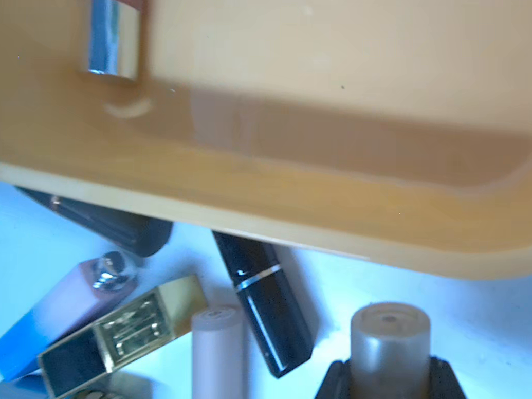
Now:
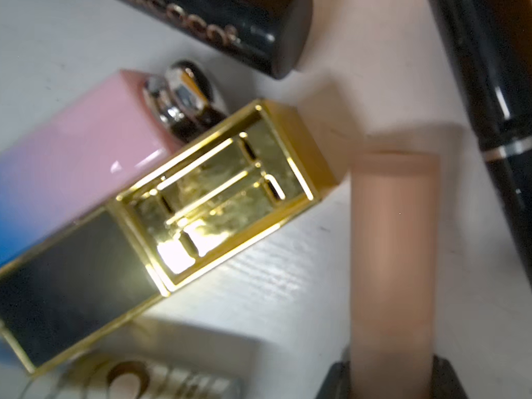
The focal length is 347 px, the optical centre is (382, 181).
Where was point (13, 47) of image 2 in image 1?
[54, 245]
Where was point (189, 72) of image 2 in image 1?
[108, 259]
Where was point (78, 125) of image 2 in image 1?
[63, 288]
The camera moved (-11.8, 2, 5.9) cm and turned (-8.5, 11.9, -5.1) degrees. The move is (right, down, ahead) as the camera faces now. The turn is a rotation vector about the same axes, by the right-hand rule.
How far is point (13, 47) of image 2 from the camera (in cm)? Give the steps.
In image 1: (54, 245)
Lens distortion: small, but non-square pixels can throw off triangulation
Depth ≈ 8.5 cm
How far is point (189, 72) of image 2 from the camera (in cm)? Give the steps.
In image 1: (108, 259)
Lens distortion: small, but non-square pixels can throw off triangulation
Depth ≈ 7.3 cm
